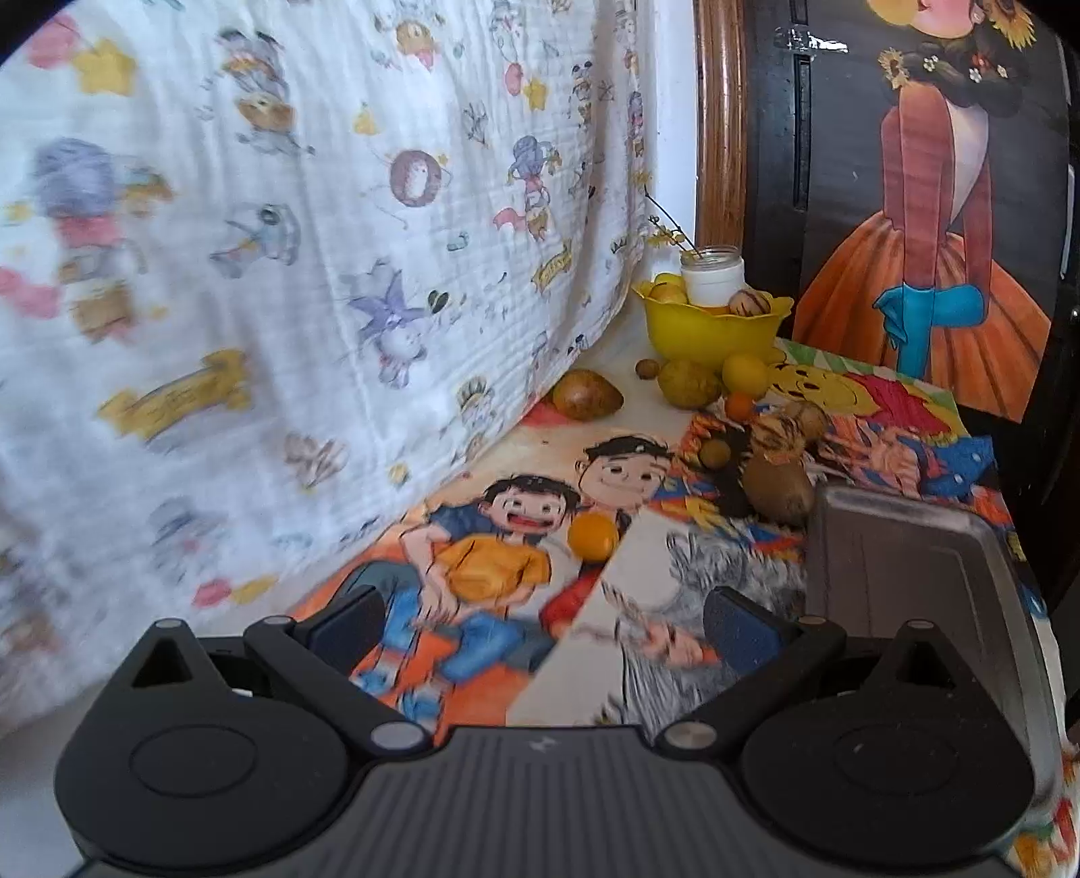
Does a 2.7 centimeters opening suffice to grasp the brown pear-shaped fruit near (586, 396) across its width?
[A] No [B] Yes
[A]
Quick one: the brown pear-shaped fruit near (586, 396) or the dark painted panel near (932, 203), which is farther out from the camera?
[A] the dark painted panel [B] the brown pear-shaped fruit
[A]
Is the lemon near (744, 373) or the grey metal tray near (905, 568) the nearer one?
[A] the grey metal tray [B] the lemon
[A]
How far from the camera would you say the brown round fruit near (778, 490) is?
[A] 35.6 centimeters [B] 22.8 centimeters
[A]
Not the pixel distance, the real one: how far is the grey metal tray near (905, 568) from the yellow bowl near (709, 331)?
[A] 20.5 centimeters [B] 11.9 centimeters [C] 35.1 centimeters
[C]
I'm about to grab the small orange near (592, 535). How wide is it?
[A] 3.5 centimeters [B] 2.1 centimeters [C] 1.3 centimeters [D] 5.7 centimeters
[A]
